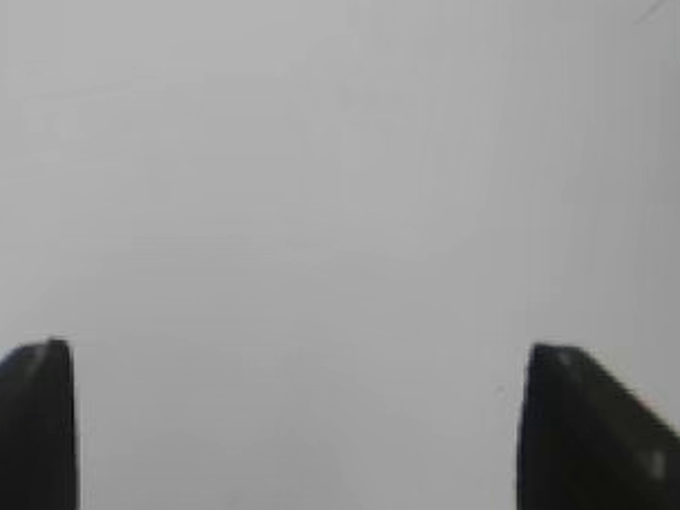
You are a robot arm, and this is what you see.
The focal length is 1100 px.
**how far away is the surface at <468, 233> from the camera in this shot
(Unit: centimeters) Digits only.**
43.2

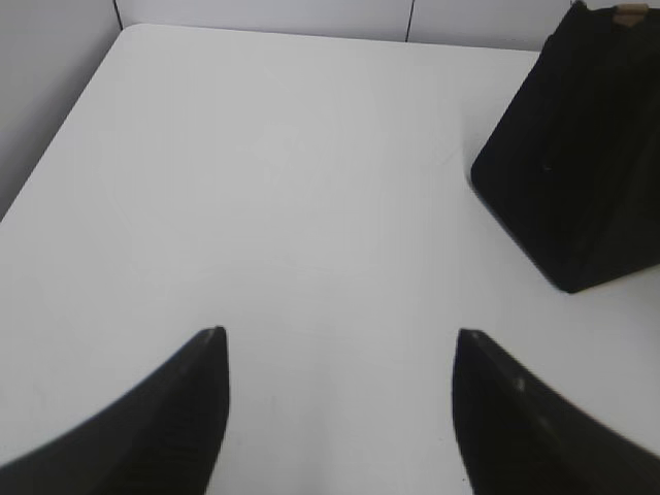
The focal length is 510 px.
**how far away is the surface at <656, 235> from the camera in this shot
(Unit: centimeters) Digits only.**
41.0

